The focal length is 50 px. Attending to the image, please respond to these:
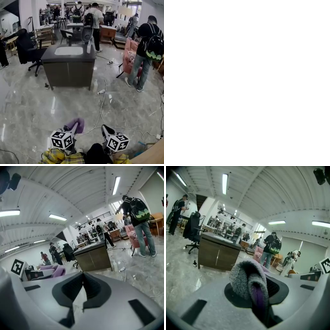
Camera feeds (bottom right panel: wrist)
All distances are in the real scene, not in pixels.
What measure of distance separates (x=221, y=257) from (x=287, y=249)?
4.148 m

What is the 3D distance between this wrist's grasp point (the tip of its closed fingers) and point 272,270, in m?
2.968

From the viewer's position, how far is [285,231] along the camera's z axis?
326.6cm

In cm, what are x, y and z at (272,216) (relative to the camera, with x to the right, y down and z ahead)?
(143.9, -191.7, 241.2)

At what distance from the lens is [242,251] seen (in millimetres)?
3716

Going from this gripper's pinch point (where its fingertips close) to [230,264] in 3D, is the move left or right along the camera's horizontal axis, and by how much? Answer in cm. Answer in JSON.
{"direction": "left", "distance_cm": 40.1}

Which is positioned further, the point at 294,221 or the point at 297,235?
the point at 297,235

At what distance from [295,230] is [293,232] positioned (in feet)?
1.525

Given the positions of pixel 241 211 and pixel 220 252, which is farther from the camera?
pixel 241 211

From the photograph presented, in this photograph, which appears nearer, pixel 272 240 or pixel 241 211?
pixel 272 240

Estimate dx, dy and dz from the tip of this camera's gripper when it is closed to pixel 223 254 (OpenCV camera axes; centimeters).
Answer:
(-50.1, 7.4, 80.1)

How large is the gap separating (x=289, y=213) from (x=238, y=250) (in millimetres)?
2624

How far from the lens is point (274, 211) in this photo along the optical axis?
194.7 centimetres

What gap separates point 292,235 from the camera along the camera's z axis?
106.98 inches

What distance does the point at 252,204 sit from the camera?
2179 mm

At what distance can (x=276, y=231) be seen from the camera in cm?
409.7

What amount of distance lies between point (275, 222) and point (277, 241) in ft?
6.118

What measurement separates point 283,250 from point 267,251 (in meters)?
2.883

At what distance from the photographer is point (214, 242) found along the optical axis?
2.584 feet

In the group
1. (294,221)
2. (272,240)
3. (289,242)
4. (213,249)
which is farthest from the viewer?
(289,242)

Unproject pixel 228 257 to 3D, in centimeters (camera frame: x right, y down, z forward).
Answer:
(-39.6, 18.5, 96.3)

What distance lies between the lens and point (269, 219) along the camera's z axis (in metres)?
2.893

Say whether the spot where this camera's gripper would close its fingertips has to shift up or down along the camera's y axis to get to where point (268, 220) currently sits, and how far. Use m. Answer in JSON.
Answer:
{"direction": "up", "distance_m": 2.080}

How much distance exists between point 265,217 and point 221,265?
3.635 meters

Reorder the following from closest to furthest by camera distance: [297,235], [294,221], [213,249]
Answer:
1. [213,249]
2. [294,221]
3. [297,235]

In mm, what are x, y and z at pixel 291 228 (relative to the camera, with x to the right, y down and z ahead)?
(2860, -1324, 2368)

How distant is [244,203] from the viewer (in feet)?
7.770
